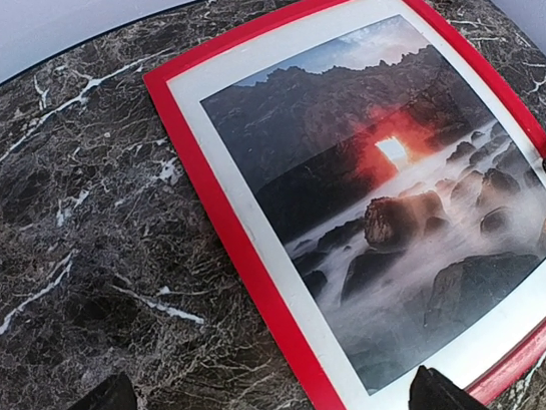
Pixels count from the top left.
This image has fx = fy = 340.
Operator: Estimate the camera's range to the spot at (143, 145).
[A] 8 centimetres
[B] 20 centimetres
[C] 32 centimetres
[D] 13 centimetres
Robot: C
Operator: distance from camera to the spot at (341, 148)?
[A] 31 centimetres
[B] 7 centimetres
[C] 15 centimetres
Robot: A
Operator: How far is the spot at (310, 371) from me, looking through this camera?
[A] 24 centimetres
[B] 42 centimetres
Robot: A
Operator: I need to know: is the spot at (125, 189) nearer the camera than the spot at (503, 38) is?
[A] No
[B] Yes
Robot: B
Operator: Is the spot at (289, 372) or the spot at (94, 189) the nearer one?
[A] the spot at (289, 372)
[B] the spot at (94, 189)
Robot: A
